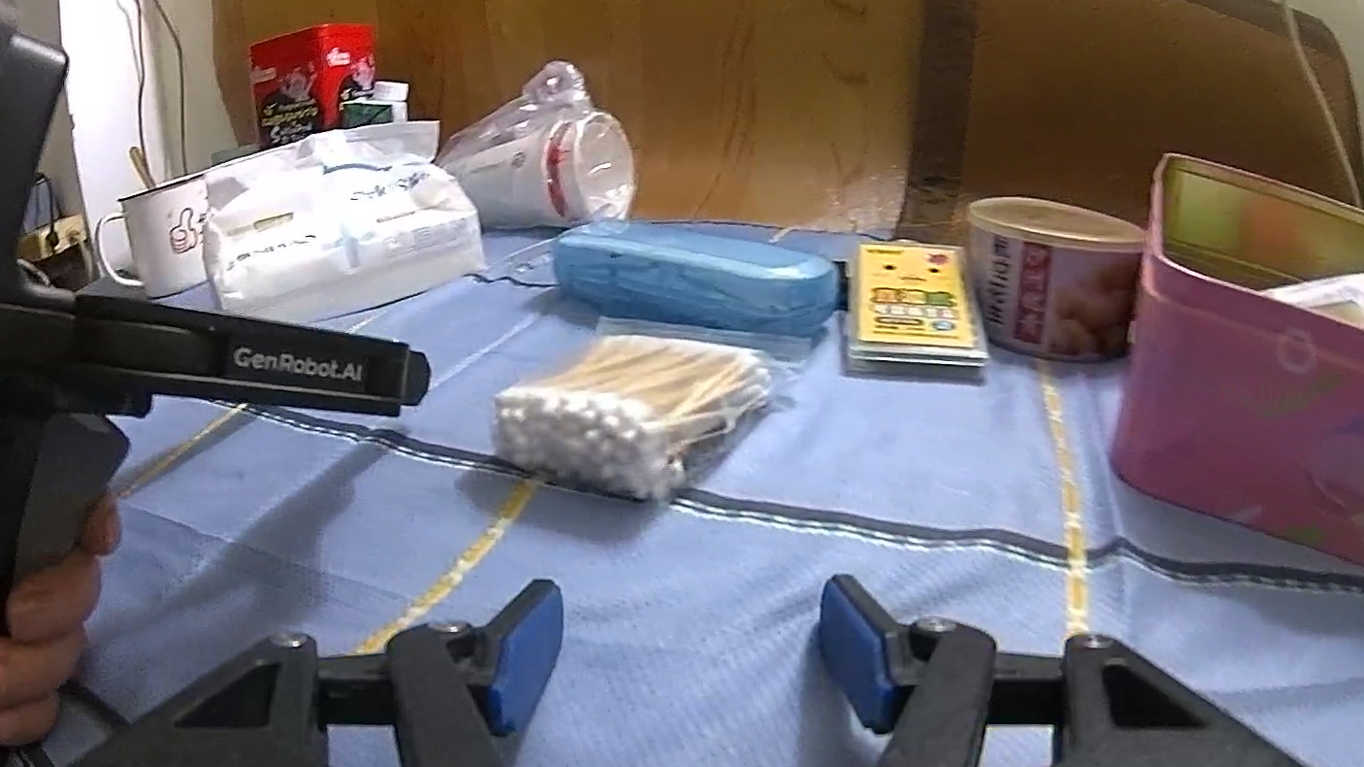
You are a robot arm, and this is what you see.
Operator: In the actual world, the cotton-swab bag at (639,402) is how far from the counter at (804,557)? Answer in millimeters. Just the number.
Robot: 64
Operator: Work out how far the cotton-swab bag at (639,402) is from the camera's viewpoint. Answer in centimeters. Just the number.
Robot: 20.6
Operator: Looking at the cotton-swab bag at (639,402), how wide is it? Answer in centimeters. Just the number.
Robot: 6.9
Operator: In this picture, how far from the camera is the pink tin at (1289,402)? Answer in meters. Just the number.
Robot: 0.151
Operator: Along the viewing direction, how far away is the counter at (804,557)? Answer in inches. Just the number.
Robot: 7.2
